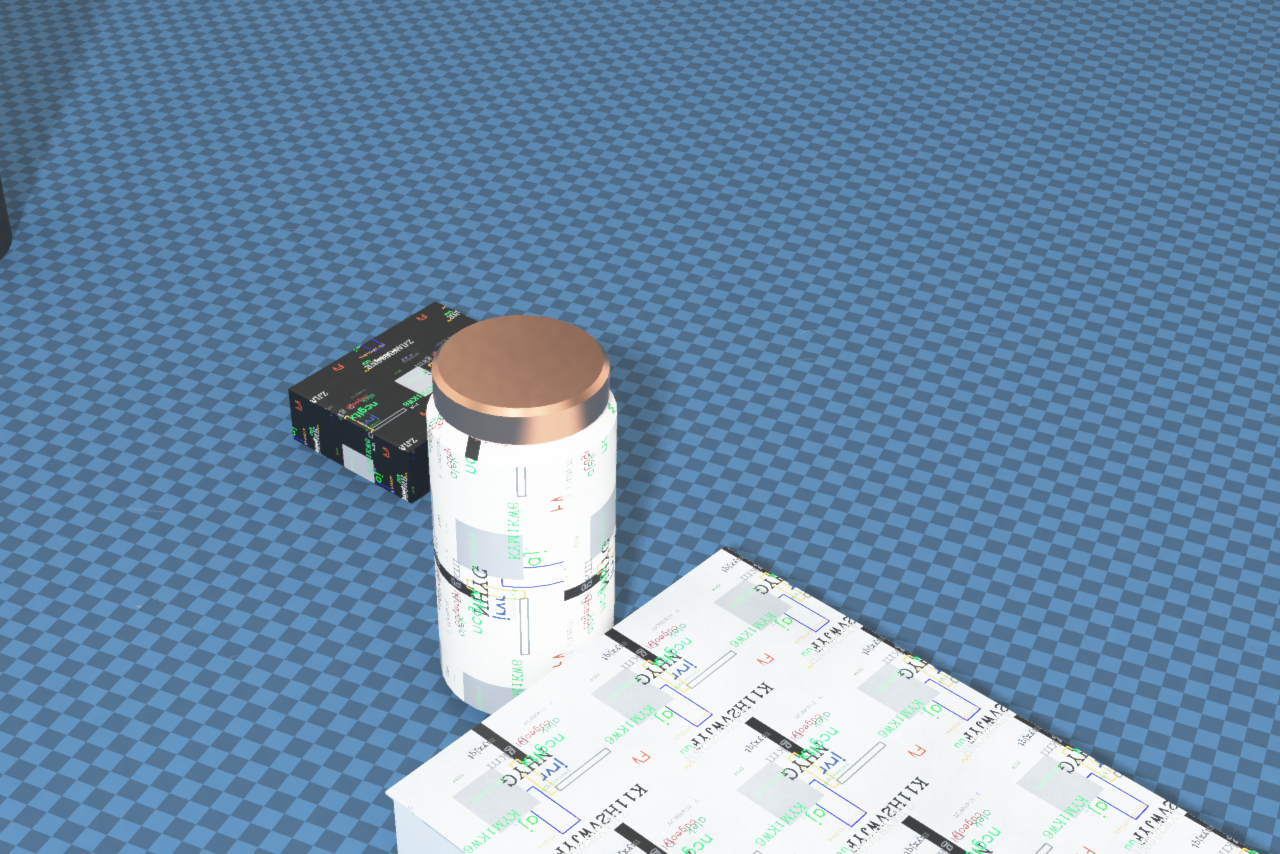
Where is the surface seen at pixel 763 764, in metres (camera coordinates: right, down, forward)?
(0.041, 0.111, 0.630)

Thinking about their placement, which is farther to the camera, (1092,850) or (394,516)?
(394,516)

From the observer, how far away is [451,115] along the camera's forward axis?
42.29 inches

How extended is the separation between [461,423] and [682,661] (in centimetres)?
12.1

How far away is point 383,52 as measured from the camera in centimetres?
113.8

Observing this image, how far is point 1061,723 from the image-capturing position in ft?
2.28

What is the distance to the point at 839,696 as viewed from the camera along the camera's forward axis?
65.6cm

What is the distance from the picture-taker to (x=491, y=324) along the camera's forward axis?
0.65 m

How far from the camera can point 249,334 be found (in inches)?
35.11

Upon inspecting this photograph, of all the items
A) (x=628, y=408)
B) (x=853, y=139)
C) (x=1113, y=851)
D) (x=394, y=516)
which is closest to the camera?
(x=1113, y=851)

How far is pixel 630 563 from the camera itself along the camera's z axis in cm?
76.4

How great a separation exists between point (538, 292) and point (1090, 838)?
1.379 feet

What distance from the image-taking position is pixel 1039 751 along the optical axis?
0.64 meters

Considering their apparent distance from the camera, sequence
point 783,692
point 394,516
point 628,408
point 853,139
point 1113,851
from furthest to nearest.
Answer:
point 853,139, point 628,408, point 394,516, point 783,692, point 1113,851

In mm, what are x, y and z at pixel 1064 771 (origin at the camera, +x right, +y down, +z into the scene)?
(139, 113, 630)

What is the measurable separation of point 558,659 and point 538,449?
90mm

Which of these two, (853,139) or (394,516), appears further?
(853,139)

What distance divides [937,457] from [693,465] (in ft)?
0.35

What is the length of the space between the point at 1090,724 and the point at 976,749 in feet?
0.26

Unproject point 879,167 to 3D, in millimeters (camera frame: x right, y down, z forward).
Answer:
(129, -140, 1034)

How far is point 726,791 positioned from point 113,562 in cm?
28.1

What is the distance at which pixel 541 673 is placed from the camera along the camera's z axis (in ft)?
2.21
